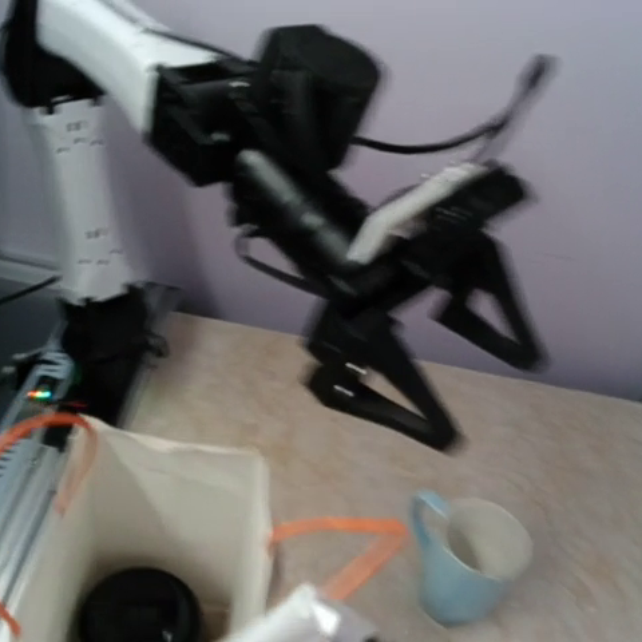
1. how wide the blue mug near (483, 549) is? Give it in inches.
~4 in
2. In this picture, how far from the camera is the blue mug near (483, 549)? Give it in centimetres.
~63 cm
